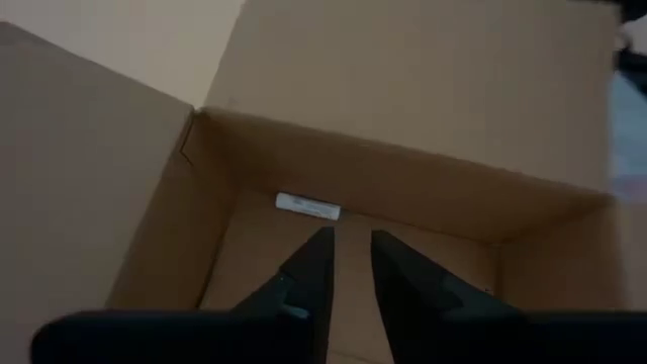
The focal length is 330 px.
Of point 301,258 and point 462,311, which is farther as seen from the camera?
point 301,258

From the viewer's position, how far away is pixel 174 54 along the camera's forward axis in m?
0.488

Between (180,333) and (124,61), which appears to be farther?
(124,61)

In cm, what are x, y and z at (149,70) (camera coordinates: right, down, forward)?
(-25.9, -16.8, 47.5)

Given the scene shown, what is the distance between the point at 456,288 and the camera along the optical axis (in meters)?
0.066

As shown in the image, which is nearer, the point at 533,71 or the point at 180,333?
the point at 180,333

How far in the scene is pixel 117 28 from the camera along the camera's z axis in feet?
1.666

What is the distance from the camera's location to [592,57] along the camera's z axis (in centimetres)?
22.2

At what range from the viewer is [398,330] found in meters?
0.079

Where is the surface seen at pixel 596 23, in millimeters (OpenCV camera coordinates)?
(195, -116, 234)

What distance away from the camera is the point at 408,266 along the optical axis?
0.077m

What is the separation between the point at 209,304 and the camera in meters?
0.317

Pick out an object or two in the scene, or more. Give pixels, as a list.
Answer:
- small white label [307, 206]

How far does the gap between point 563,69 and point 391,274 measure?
0.725 feet

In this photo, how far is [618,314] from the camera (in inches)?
1.41

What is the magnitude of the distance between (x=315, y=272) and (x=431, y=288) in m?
0.024

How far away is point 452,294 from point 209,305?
1.000 feet

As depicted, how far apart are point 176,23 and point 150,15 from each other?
1.93 inches
